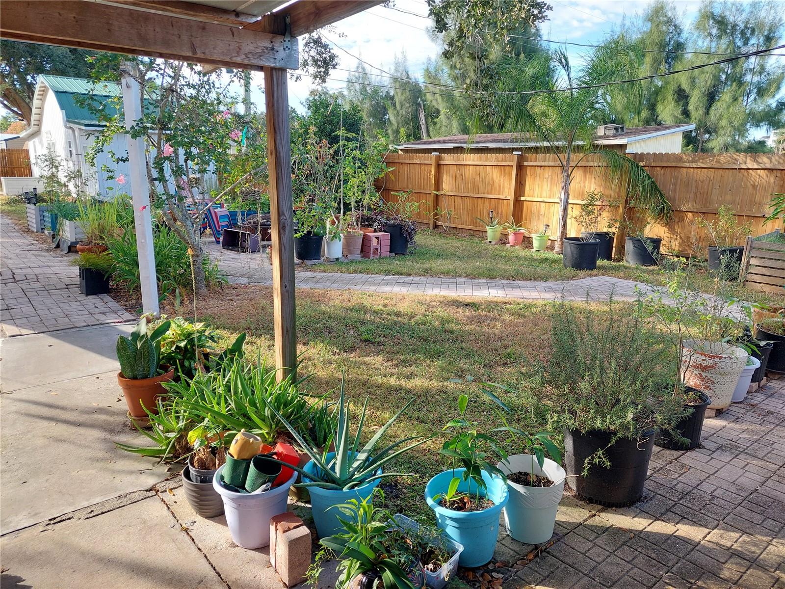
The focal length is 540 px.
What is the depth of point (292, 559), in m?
2.13
